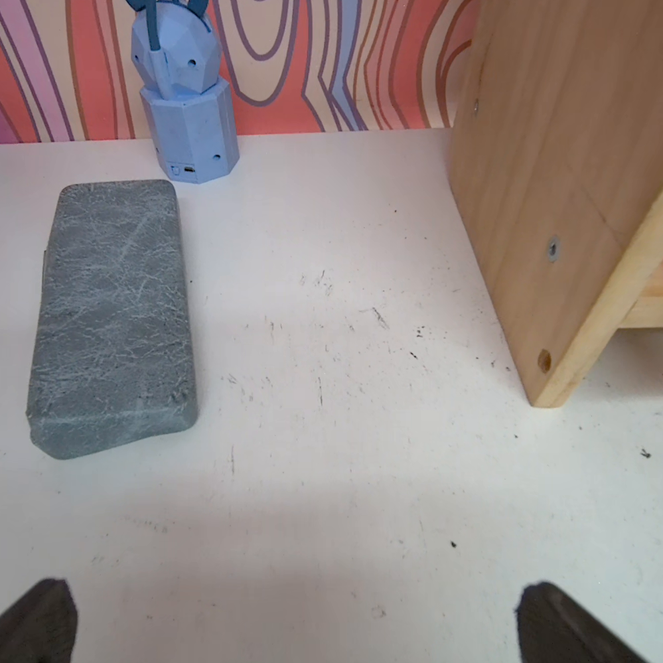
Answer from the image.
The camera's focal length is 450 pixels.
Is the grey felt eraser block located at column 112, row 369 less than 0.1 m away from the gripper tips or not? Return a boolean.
false

